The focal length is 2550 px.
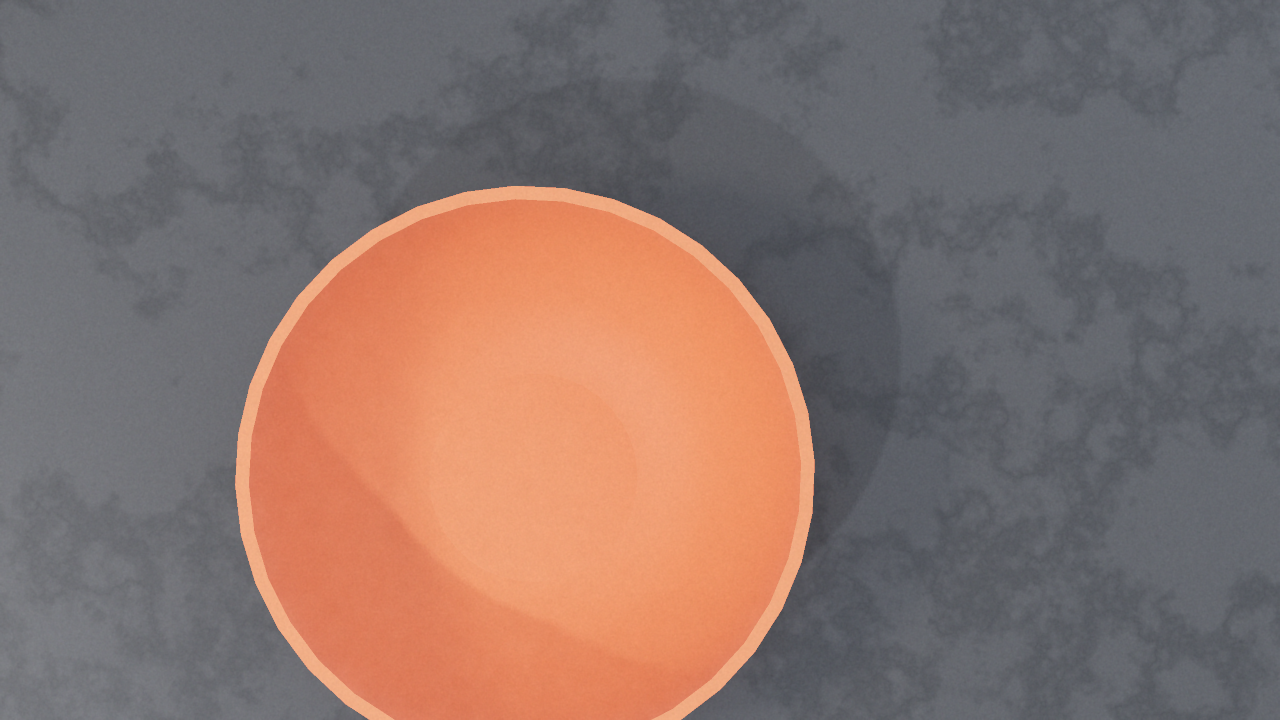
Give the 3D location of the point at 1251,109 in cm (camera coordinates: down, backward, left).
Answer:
(-6.1, -61.8, -14.8)

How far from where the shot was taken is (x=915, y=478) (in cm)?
61.2

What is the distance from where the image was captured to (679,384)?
23.73 inches

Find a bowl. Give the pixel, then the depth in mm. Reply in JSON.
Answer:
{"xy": [525, 465], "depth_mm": 608}

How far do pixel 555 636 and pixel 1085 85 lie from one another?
18.4 centimetres

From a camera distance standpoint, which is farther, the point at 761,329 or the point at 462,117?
the point at 462,117

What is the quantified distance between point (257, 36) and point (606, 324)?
0.363ft

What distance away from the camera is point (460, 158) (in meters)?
0.617

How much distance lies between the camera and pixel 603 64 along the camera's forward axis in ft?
2.028

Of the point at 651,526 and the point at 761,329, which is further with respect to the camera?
the point at 651,526

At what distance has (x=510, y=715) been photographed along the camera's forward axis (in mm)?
581

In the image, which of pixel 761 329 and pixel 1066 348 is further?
pixel 1066 348

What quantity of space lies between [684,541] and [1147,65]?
0.161 meters

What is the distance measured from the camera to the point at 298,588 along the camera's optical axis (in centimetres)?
57.5

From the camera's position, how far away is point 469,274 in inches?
23.46

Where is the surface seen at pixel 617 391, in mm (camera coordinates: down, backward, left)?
(8, -608, 5)

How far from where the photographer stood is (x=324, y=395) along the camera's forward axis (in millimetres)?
591

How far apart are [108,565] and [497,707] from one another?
103 millimetres
